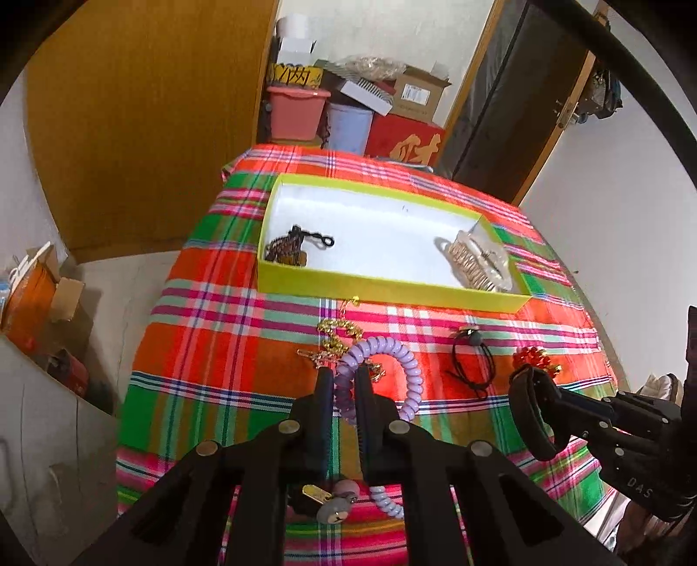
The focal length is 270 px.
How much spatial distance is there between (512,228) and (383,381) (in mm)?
416

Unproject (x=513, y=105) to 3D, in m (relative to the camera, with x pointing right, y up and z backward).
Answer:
(1.205, 1.432, -1.230)

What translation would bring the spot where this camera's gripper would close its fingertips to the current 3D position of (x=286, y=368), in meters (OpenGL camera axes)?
(-0.040, -0.009, -0.046)

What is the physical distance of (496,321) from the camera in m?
0.25

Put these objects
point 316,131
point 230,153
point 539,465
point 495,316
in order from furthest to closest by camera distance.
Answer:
point 316,131
point 230,153
point 495,316
point 539,465

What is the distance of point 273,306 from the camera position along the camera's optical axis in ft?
0.67

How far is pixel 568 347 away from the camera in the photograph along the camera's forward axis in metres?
0.26

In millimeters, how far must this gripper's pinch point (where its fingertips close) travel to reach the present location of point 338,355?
60

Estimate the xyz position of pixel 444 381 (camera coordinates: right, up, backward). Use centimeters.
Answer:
(7.9, -6.2, -19.7)

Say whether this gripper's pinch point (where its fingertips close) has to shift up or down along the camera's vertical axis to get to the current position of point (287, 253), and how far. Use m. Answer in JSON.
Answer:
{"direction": "up", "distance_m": 0.078}

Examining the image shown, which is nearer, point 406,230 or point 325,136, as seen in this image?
point 406,230

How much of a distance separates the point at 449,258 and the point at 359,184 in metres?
0.14

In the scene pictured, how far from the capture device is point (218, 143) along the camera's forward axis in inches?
22.36

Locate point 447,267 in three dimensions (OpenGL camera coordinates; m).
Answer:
(0.114, 0.041, -0.282)

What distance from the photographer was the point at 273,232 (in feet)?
0.81

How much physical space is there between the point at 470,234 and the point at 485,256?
0.03m

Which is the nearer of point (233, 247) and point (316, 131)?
point (233, 247)

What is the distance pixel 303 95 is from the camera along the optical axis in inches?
27.24

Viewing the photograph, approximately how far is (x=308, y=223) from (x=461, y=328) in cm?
18.5

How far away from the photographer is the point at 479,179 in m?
1.79

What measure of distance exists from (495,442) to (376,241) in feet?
0.74

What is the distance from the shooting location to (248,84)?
45.9 cm

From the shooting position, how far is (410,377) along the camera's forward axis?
14.3cm

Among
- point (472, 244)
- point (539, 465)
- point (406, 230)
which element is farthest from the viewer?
point (406, 230)

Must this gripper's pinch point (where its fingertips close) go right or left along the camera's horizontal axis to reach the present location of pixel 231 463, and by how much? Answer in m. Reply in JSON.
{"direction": "left", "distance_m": 0.034}

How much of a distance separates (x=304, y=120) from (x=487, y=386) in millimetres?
969

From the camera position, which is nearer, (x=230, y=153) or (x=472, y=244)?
(x=472, y=244)
